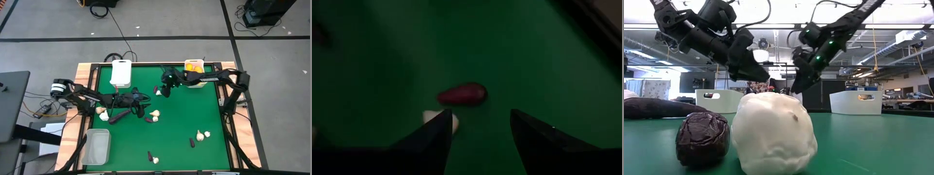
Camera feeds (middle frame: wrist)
**How wide is the eggplant near (x=462, y=93), for grasping purposes? (in millimetres) Number only.**
26

**Give the true size of the eggplant near (x=462, y=93) along its longest axis. (in millimetres) Number only.**
59

